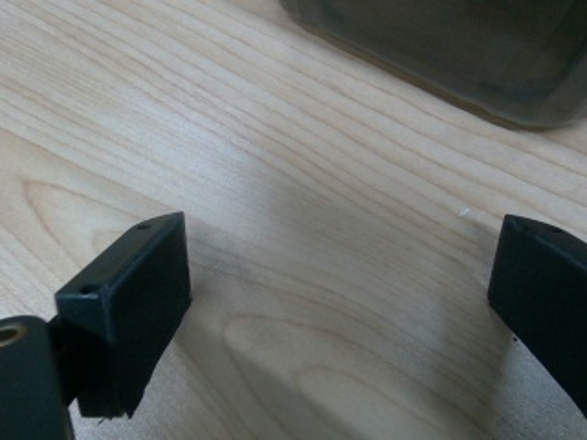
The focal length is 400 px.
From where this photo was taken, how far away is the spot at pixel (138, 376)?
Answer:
71 millimetres
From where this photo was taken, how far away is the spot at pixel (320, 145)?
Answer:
124 millimetres
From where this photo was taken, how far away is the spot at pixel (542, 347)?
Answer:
73 millimetres
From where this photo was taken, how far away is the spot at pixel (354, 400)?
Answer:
90 millimetres
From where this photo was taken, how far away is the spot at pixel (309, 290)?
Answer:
102 millimetres
